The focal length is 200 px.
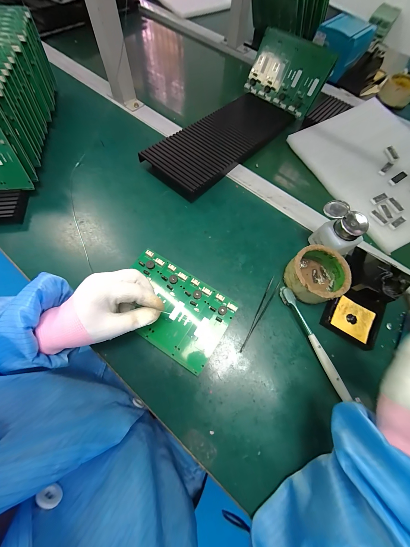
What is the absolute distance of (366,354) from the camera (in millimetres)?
300

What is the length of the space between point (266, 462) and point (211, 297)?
0.217 meters

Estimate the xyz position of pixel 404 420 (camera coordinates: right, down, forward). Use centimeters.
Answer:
(17.2, 12.6, 17.5)

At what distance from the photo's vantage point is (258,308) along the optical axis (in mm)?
323

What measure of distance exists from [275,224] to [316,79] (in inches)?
14.63

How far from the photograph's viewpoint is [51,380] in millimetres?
232

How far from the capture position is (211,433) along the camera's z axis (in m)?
0.260

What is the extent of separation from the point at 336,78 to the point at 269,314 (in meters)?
0.734

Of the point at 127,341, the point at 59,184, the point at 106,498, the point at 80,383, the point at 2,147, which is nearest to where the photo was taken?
the point at 106,498

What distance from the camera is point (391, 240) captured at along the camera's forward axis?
0.384 m

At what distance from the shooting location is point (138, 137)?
1.505 ft

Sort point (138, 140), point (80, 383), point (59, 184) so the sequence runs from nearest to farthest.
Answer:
1. point (80, 383)
2. point (59, 184)
3. point (138, 140)

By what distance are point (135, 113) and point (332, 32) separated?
572 millimetres

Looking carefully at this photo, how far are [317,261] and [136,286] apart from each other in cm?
30.2

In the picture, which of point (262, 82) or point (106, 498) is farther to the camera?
point (262, 82)

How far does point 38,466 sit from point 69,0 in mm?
1116

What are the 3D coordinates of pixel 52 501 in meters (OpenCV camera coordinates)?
(-0.120, 0.179, 0.160)

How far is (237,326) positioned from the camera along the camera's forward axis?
0.314 metres

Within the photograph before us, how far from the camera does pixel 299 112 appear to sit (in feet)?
1.649

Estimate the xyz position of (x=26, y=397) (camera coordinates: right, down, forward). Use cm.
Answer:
(-18.0, 12.5, 20.5)

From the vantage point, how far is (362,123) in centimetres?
46.9

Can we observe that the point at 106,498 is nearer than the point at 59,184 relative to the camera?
Yes

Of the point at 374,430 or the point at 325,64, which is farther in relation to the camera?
the point at 325,64
